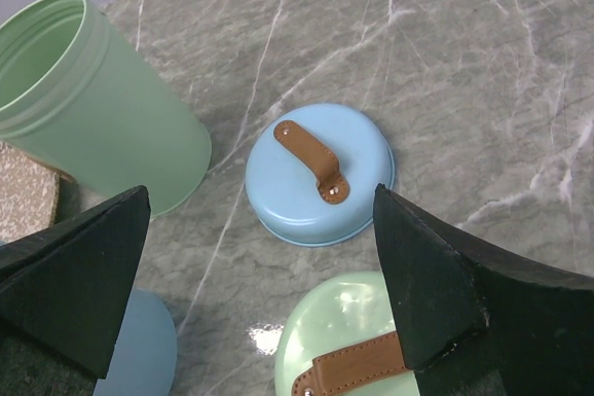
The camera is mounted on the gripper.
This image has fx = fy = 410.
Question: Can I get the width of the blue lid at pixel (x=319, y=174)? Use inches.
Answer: 4.1 inches

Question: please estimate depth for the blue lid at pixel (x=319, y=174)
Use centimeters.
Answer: 26.0 centimeters

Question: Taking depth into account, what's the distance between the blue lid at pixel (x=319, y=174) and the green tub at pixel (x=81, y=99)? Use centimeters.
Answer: 15.4 centimeters

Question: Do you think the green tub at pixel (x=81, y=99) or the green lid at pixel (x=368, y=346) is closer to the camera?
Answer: The green lid

